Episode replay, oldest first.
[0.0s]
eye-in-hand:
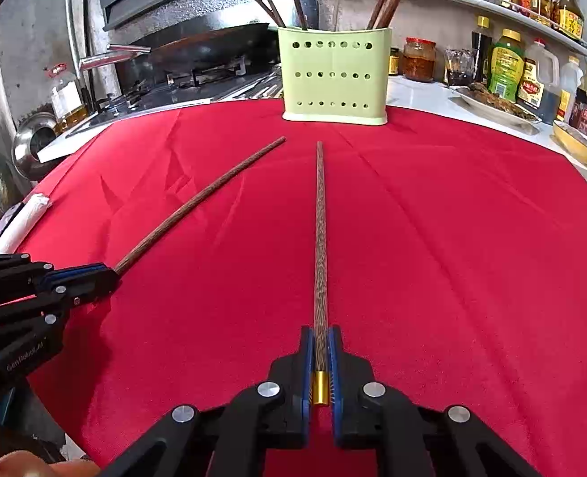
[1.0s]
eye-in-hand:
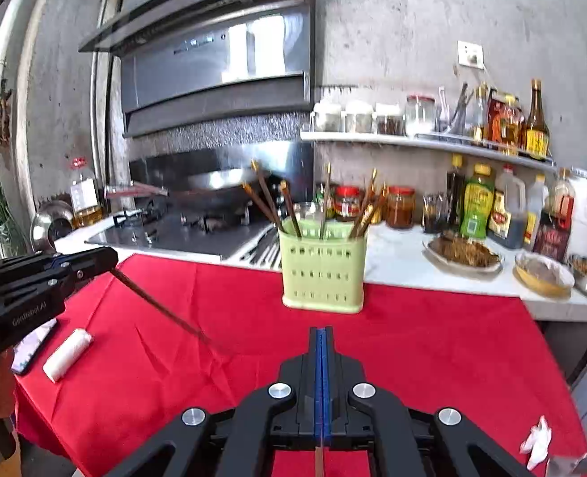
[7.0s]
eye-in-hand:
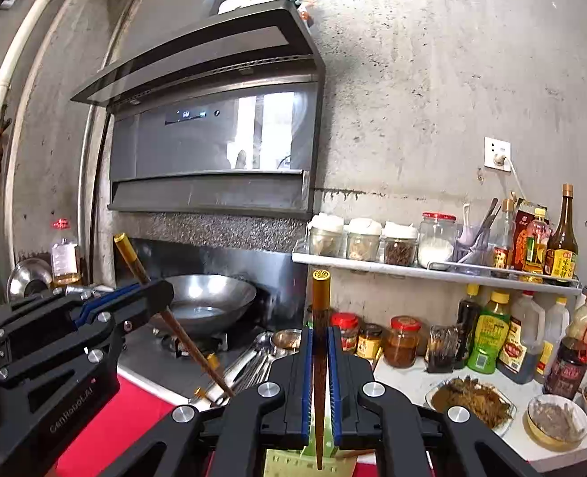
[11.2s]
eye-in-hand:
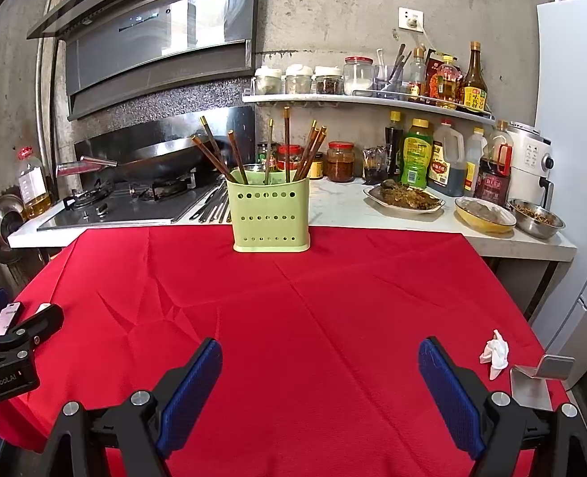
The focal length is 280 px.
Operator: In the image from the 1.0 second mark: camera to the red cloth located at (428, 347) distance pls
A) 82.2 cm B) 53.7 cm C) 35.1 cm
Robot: C
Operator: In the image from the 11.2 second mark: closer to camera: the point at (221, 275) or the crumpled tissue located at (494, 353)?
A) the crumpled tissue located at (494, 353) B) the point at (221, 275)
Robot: A
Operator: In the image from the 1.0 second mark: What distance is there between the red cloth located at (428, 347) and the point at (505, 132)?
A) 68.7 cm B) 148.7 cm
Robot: A
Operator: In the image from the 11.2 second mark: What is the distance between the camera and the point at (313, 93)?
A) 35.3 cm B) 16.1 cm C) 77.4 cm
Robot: C
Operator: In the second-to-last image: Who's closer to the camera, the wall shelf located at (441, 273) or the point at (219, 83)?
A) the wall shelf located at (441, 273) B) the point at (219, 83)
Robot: A
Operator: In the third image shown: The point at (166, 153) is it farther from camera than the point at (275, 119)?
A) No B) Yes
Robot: B
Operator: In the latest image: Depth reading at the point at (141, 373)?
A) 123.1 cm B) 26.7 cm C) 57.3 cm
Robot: B
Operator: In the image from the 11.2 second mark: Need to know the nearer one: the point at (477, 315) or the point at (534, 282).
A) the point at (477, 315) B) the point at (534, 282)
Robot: A
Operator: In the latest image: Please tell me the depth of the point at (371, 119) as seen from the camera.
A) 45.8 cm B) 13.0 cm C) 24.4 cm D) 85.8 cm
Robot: D
